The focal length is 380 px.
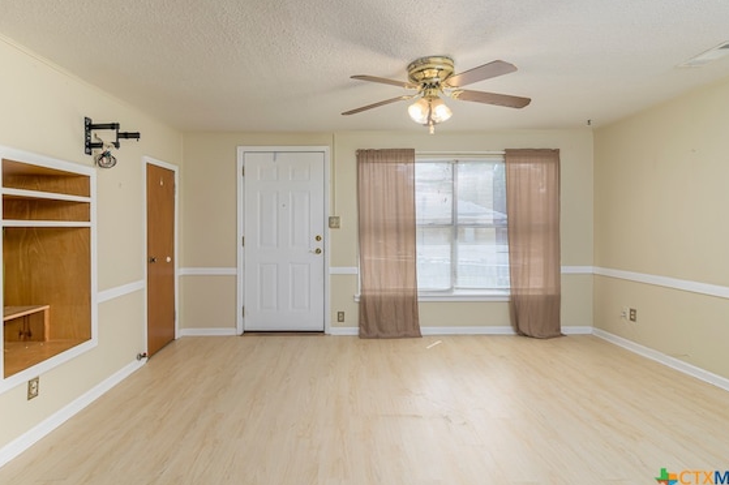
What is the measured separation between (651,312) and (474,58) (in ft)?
9.77

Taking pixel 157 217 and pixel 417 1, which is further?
pixel 157 217

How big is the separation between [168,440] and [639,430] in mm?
2817

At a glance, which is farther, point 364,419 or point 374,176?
point 374,176

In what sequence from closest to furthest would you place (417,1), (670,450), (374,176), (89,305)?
(417,1) → (670,450) → (89,305) → (374,176)

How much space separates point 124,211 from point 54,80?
1.10m

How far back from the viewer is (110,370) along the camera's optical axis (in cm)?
296

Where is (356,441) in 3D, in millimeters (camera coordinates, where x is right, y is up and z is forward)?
(-50, -1151, 2276)

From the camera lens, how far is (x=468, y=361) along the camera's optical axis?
11.8ft

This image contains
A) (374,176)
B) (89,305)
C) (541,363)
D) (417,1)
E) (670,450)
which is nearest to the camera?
(417,1)

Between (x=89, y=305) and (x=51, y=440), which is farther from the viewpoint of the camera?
(x=89, y=305)

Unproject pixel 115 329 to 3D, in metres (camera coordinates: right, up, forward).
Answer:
(-2.00, -0.69, 3.03)

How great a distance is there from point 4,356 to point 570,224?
16.7 feet

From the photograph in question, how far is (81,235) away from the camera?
2.65 metres

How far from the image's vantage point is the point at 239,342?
4.09 metres

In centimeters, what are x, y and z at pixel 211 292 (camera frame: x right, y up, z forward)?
(-174, -57, 432)

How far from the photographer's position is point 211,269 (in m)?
4.31

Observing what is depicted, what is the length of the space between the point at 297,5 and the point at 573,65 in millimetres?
1837

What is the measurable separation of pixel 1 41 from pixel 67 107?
55 cm

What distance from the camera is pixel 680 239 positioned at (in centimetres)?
334

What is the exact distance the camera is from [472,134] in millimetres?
4373

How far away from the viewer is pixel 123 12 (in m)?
1.76

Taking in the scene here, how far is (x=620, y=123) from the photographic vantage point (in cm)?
399
